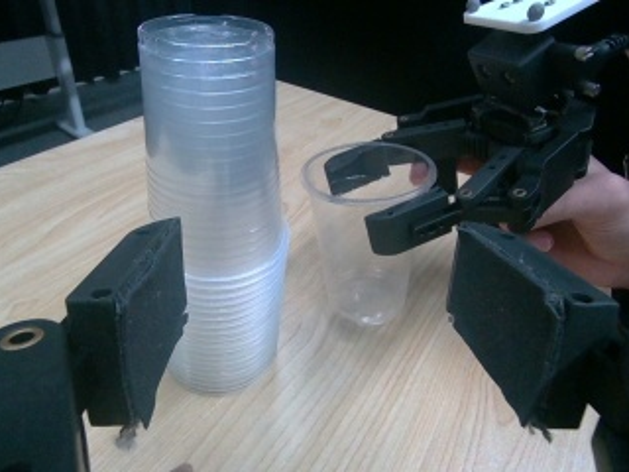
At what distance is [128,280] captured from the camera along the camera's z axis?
7.1 centimetres

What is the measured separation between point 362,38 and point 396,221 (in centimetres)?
101.6

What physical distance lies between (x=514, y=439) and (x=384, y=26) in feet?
3.299

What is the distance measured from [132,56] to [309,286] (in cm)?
246.4

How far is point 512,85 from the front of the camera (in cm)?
22.7

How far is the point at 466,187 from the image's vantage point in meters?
0.209

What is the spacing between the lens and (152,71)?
0.148 meters

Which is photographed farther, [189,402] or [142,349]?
[189,402]

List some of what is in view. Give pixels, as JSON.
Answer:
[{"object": "single clear cup", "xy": [360, 236]}]

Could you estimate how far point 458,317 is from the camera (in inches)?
4.00

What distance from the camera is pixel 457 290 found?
10.2cm

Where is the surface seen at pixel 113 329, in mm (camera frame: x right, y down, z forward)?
(-32, 15, 65)

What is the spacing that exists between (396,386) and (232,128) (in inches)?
7.17

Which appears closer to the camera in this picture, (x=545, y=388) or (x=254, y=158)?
(x=545, y=388)

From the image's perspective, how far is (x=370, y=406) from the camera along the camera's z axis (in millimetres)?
246

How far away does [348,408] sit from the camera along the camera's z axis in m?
0.243

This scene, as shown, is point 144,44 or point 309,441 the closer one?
point 144,44

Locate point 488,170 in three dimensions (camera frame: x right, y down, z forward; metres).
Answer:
(0.084, -0.032, 0.216)
